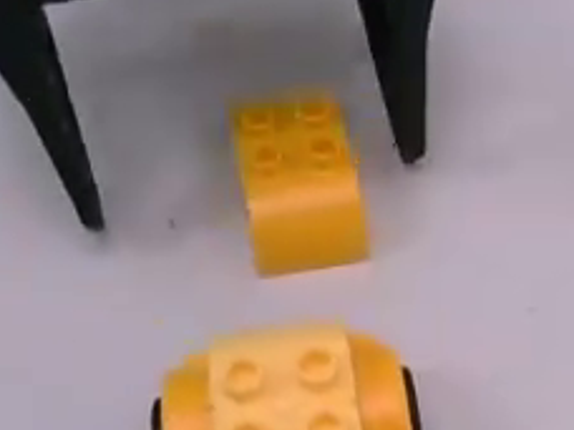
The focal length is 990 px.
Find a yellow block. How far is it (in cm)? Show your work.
Location: (298, 167)
Endpoints: (287, 103), (315, 267)
Size in pixels = sqrt((315 - 287)^2 + (267 - 103)^2) = 166 px
Actual size: about 5.0 cm
Depth = focal length * actual size / size in pixels = 990 * 5.0 / 166 = 29.8 cm
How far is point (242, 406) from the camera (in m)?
0.212
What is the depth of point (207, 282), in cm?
28.1
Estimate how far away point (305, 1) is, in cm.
35.3
